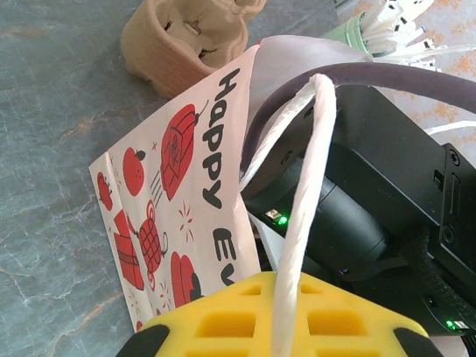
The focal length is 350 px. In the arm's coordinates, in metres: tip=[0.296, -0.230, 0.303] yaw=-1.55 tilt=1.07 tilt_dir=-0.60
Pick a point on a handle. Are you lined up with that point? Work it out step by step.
Handle: pixel (306, 178)
Where the gripper would land if lowered vertically: (30, 287)
Offset right in the image ≈ -0.015 m (measured parallel to the ground, though from here the point appears right of the landing spot)
Offset up in the image ≈ 0.023 m
Image right, in the arm's axes = (cos(yaw), sin(yaw)) = (cos(-1.55), sin(-1.55)) = (0.021, -1.000)
Image up, in the arm's axes = (-sin(yaw), cos(yaw)) = (1.000, 0.021)
Move = offset right × image right + offset up × image up = -0.015 × (0.021, -1.000) + 0.023 × (1.000, 0.021) = (0.023, 0.015) m
Target = tip + move = (0.296, -0.230) + (0.023, 0.015) = (0.319, -0.215) m
Length of the move = √(0.023² + 0.015²) = 0.027 m
Lined up (within 0.02 m)? 0.027 ≥ 0.02, so no
